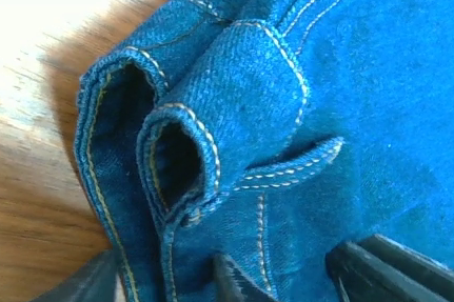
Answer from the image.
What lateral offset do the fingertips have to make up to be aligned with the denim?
Right 56 mm
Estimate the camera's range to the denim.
141 mm
